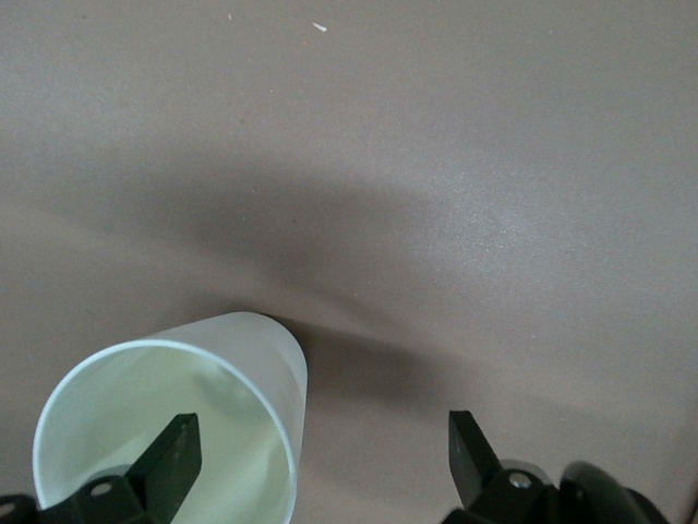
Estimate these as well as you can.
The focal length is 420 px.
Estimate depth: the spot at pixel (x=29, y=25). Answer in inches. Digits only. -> 7.2
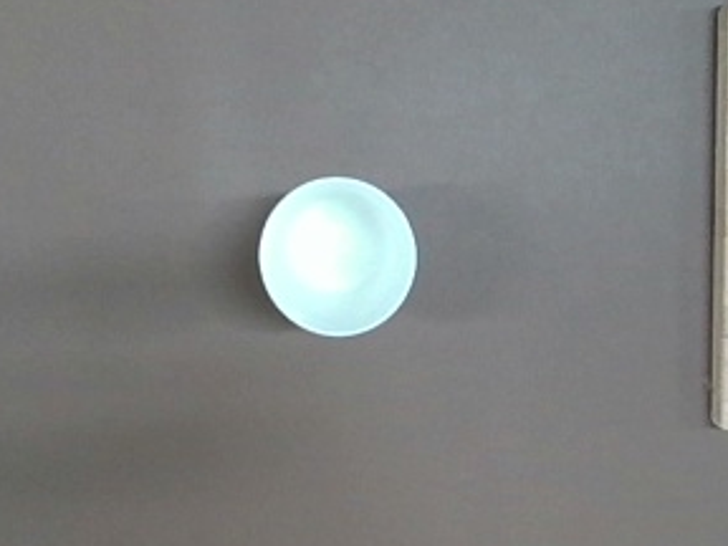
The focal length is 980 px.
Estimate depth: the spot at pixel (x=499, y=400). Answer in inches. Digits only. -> 22.2
